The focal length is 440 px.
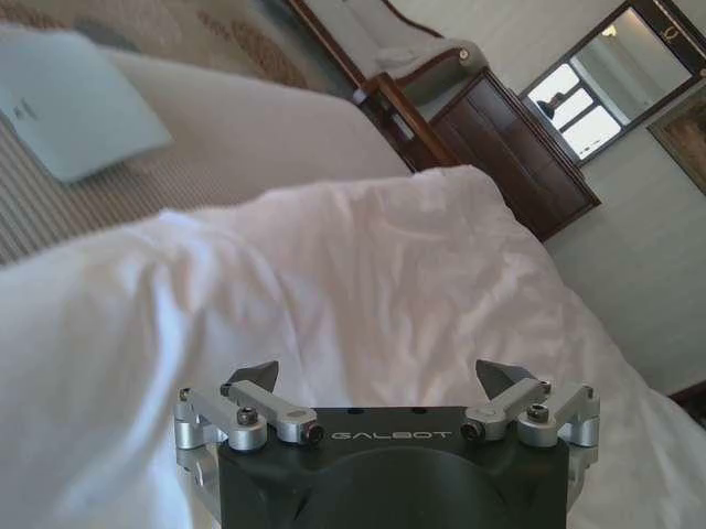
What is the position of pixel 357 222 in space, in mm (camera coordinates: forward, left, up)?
(496, -2, 56)

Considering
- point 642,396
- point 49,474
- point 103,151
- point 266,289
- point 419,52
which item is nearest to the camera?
point 49,474

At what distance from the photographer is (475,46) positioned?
266.1 centimetres

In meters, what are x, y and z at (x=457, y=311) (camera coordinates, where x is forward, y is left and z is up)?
(0.653, -0.152, -0.060)

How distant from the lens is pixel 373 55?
116.34 inches

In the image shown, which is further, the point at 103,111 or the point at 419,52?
the point at 419,52

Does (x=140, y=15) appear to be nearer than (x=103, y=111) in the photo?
No

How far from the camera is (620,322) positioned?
10.949 feet

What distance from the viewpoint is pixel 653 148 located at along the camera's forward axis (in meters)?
2.986

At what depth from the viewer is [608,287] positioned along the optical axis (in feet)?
10.874

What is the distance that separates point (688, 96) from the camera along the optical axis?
111.44 inches

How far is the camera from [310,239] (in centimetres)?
38.9

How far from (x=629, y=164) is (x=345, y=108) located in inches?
98.91

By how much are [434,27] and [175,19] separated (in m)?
2.075

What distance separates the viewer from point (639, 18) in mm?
2813

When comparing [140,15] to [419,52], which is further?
[419,52]

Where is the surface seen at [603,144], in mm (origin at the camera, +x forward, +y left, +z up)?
(3068, -1761, 902)

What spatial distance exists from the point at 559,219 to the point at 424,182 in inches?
92.71

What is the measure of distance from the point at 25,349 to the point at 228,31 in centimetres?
262.1

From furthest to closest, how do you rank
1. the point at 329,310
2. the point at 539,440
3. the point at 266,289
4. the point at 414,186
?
the point at 414,186, the point at 329,310, the point at 266,289, the point at 539,440

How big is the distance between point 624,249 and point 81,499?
3691 mm

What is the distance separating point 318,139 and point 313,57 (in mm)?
2400

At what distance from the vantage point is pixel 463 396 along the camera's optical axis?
0.491 meters
